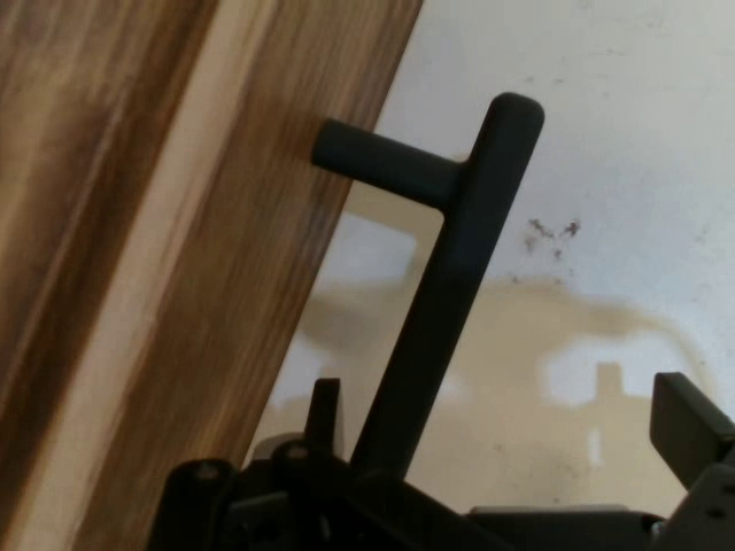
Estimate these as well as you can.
Of the point at (448, 246) and the point at (482, 302), the camera is closer to the point at (448, 246).
Of the two, the point at (690, 196) and the point at (77, 113), the one nearest the camera is the point at (77, 113).
Looking at the point at (657, 487) and the point at (400, 423), the camera sits closer to the point at (400, 423).
The point at (648, 346) lies at roughly 23.0 cm from the camera.
The direct distance between the point at (657, 487) and the point at (482, 302) works out to 8.1 cm.
